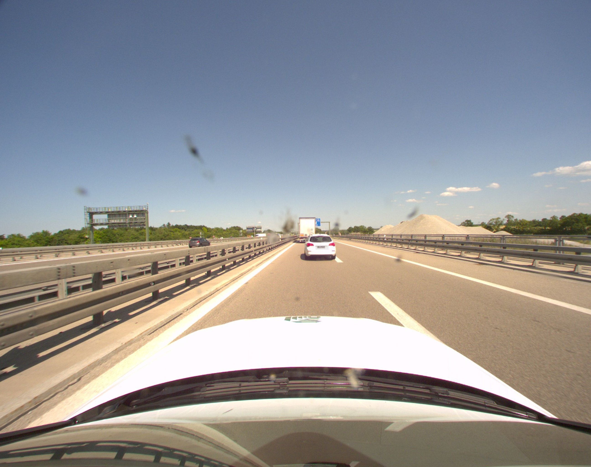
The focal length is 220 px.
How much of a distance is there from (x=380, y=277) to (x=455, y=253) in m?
9.08

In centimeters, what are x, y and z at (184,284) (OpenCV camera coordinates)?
(-338, 150, 649)

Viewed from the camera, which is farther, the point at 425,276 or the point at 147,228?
the point at 147,228

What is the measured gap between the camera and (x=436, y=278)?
7.19 m

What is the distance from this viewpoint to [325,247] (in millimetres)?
11526

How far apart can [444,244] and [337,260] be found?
7.21 metres

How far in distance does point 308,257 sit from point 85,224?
69091 mm

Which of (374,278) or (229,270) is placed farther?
(229,270)

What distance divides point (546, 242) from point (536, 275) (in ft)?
9.73

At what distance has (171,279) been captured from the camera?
15.6ft

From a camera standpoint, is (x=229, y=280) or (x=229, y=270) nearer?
(x=229, y=280)

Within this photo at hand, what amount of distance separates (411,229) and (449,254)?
7078 centimetres

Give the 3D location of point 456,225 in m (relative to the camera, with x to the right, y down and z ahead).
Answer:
(54.85, -2.27, 77.21)

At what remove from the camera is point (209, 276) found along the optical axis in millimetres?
7586

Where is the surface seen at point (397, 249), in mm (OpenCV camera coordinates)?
(8398, 1481, 18892)

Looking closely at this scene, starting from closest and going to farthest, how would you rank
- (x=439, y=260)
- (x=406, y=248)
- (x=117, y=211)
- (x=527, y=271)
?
(x=527, y=271) < (x=439, y=260) < (x=406, y=248) < (x=117, y=211)

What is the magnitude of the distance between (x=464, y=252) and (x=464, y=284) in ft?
26.0

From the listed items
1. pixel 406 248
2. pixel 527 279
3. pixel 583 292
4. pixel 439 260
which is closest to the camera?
pixel 583 292

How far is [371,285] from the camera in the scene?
6340 millimetres

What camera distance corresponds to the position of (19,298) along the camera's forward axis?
3.88m

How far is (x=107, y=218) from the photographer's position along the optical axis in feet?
188

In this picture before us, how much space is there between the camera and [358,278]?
24.0ft

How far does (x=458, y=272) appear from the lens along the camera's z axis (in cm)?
817
